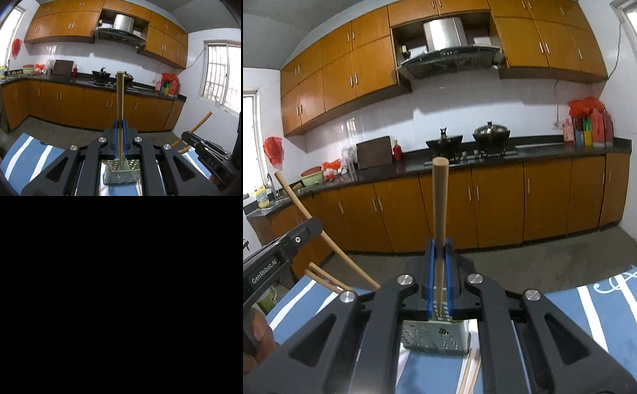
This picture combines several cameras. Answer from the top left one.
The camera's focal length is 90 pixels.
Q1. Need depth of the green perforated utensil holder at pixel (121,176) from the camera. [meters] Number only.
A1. 0.205

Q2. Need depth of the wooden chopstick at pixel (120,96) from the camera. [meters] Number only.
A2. 0.099

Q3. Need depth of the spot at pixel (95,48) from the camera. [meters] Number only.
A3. 1.595

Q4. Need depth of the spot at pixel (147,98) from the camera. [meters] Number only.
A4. 1.457

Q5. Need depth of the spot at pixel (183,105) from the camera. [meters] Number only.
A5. 1.693

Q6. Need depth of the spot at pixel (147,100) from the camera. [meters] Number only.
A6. 1.471

